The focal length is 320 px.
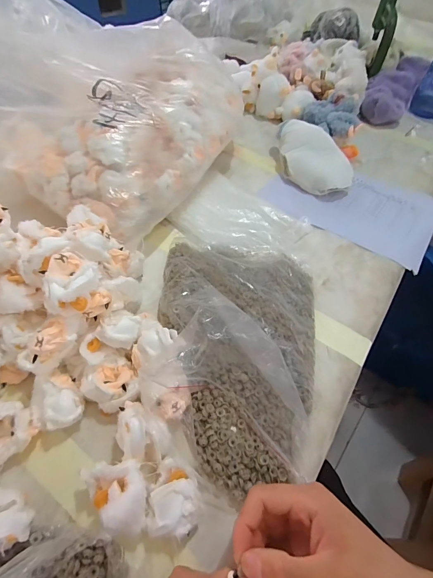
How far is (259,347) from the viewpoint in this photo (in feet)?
1.145

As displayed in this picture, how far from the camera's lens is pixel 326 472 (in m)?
0.482

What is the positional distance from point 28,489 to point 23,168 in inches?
16.01

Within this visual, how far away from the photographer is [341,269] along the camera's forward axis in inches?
19.58

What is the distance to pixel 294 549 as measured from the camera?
10.52 inches

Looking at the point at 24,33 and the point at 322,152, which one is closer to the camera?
the point at 24,33

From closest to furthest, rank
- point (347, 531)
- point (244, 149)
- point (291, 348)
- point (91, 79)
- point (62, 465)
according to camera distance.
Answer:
point (347, 531), point (62, 465), point (291, 348), point (91, 79), point (244, 149)

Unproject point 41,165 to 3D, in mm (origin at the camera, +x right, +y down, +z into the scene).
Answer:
(-247, -174, 454)

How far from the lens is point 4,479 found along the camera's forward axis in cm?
30.9

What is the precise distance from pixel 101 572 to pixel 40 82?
2.098 feet

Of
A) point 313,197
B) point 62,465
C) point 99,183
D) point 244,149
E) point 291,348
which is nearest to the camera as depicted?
point 62,465

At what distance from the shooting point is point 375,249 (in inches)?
21.24

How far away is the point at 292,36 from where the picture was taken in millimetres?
1036

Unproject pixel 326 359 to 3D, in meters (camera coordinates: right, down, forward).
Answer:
(0.136, 0.087, 0.397)

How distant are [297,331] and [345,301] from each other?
0.109m

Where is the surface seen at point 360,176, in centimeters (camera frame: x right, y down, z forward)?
(29.5, -23.0, 65.8)

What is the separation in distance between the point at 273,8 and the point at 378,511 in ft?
5.070

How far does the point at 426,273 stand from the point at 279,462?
670 millimetres

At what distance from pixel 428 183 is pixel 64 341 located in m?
0.719

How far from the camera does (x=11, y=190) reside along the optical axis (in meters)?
0.525

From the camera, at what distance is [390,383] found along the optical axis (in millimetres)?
1065

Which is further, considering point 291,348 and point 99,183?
point 99,183

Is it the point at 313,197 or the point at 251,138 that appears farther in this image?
the point at 251,138
